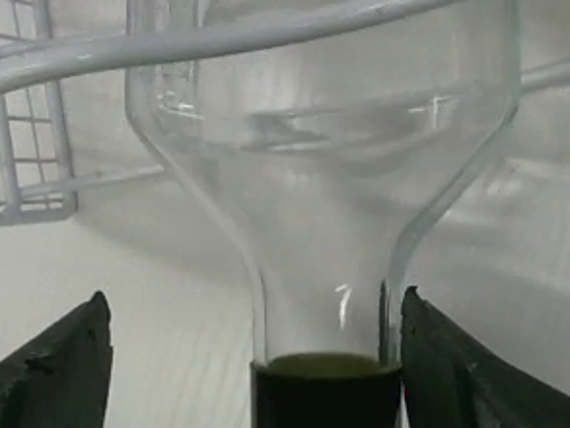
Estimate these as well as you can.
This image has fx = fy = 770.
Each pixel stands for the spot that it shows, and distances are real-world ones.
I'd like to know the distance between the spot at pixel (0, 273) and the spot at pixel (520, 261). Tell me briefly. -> 16.7 cm
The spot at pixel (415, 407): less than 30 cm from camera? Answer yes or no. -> yes
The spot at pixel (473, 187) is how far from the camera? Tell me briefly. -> Depth: 19.0 cm.
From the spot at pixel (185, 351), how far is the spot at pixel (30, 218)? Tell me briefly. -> I get 6.4 cm.
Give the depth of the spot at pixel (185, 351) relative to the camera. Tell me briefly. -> About 22.6 cm from the camera.
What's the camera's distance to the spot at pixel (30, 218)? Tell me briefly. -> Maybe 23.7 cm.
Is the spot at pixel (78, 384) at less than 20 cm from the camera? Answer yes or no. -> yes
